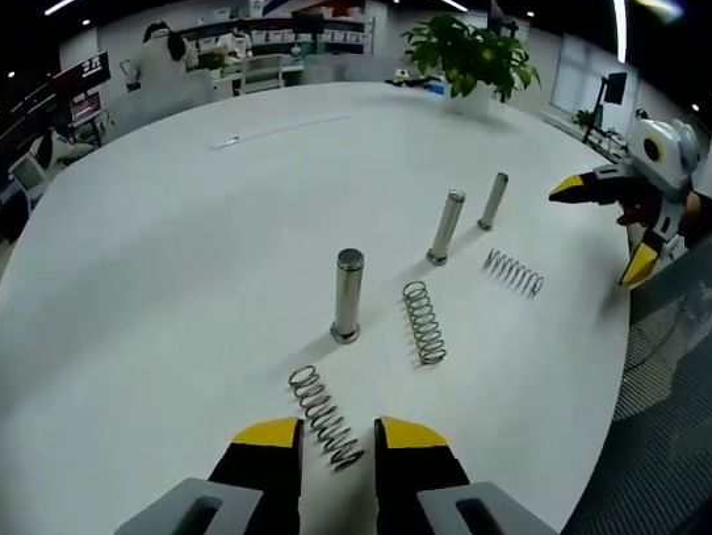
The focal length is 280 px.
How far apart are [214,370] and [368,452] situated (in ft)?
0.307

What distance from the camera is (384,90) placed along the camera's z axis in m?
0.948

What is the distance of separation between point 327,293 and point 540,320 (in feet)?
0.524

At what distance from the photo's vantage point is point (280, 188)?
27.8 cm

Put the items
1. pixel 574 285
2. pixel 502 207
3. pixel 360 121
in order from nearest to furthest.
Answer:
pixel 574 285, pixel 502 207, pixel 360 121

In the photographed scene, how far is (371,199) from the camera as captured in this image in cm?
26.9

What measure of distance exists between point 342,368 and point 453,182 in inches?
10.73

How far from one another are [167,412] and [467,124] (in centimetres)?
78.3

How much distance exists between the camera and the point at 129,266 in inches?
7.30

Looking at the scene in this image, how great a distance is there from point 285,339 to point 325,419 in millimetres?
52

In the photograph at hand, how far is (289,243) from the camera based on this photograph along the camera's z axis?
21.3cm

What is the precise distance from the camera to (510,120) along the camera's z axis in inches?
34.25

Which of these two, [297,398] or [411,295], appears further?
[411,295]

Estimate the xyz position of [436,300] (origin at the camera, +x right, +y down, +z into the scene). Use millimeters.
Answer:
(55, 22, 181)

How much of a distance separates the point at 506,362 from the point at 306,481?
13.3 cm

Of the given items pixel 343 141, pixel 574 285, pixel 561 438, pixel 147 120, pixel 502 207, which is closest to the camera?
pixel 561 438

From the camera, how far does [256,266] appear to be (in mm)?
193

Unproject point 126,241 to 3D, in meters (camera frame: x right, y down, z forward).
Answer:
(-0.230, -0.033, 0.210)

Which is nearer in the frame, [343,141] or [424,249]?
[424,249]

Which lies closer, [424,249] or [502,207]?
[424,249]

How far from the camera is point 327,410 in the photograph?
0.407 feet

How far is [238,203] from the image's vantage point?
0.841 feet

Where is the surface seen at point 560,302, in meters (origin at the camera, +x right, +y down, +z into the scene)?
(0.174, 0.026, 0.188)
